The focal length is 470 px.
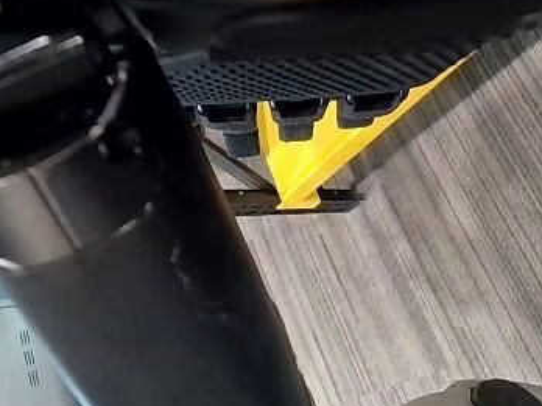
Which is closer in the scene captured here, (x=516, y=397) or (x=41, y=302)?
(x=41, y=302)

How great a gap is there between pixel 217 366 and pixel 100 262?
0.085ft

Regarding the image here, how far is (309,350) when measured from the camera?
105.6 centimetres

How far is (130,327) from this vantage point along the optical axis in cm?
6.8

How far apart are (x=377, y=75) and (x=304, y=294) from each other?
1014mm

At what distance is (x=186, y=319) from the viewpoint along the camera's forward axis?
0.233 feet

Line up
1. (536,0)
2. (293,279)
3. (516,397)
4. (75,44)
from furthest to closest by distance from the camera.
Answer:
1. (293,279)
2. (516,397)
3. (536,0)
4. (75,44)

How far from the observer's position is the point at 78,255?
0.206 ft

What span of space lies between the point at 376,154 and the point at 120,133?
905mm

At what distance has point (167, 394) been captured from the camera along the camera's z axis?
7.2 cm

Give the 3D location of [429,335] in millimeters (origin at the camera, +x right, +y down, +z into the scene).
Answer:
(282, 236, 833)

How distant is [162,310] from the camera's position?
6.9cm

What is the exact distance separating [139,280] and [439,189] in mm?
826

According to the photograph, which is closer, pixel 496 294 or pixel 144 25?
pixel 144 25

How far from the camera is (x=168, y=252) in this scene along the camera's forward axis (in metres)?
0.07

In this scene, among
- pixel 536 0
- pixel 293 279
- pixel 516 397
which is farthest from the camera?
pixel 293 279

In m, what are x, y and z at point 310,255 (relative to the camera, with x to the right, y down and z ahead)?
(0.088, 0.118, 1.058)

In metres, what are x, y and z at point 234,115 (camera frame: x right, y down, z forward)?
(-0.010, -0.024, 0.133)

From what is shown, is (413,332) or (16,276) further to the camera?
(413,332)

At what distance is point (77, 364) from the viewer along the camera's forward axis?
0.07 m

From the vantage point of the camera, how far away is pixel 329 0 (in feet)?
0.22

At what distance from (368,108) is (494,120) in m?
0.73
